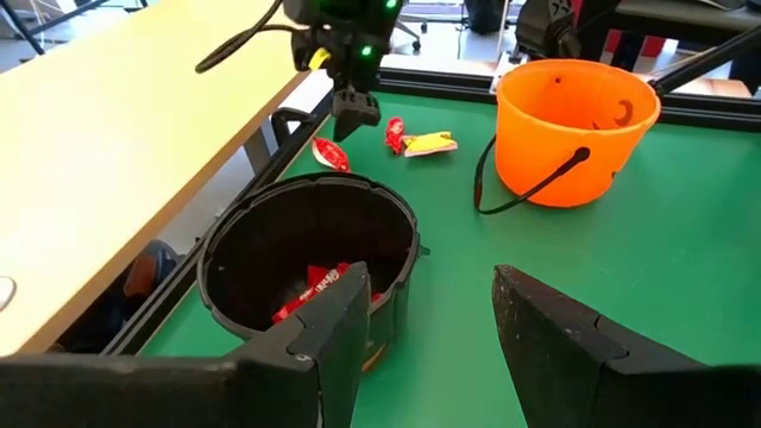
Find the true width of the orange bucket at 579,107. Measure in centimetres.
around 15.2 cm
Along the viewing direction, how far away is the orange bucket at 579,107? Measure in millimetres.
around 532 mm
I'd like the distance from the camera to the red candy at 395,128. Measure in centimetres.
around 62.1 cm
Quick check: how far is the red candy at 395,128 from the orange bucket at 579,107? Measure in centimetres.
around 26.9 cm
